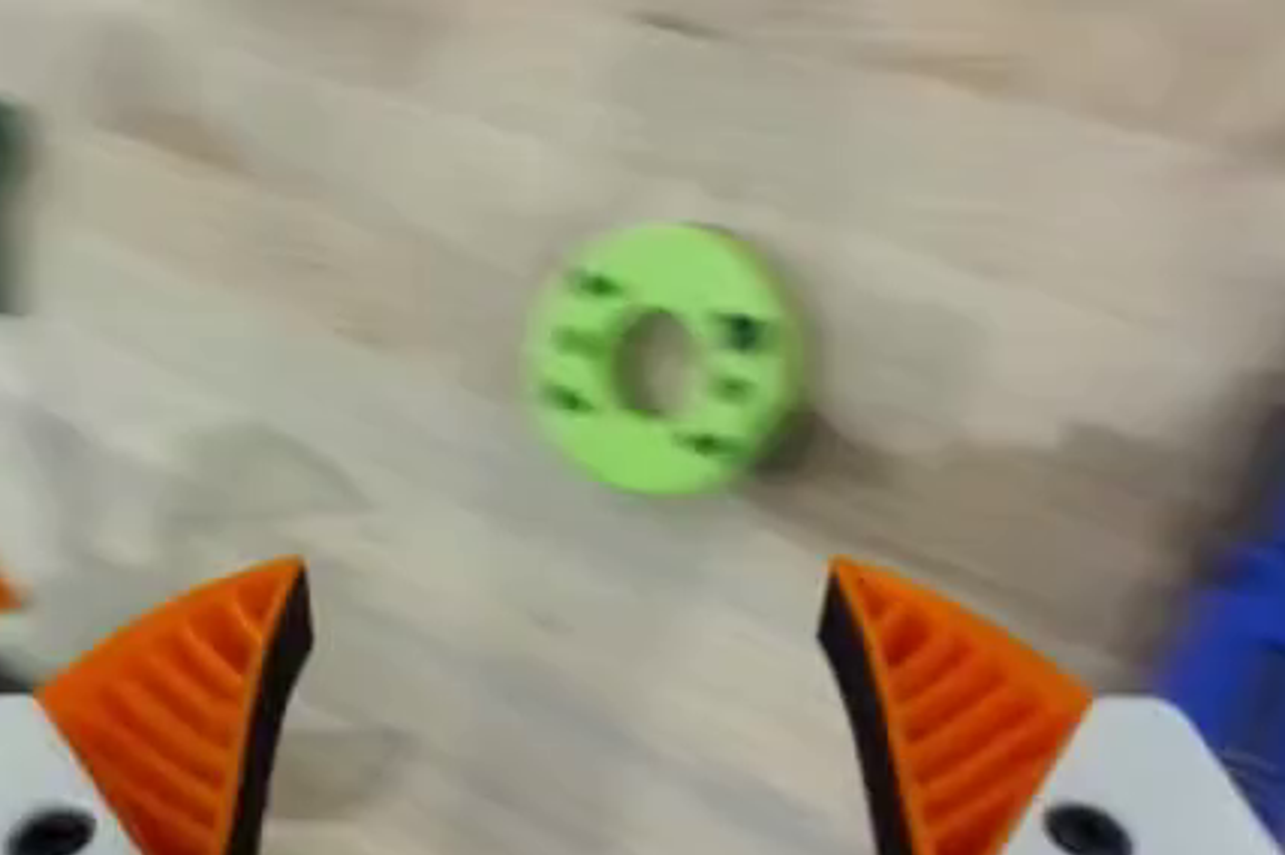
Distance of the green disc from the lens? Reply in plain English. -> The z-distance from the camera to the green disc is 34.5 centimeters.
How much jaw opening does the green disc require? Reply in plain English. -> A grasp on the green disc requires a jaw opening of about 9.1 centimeters.
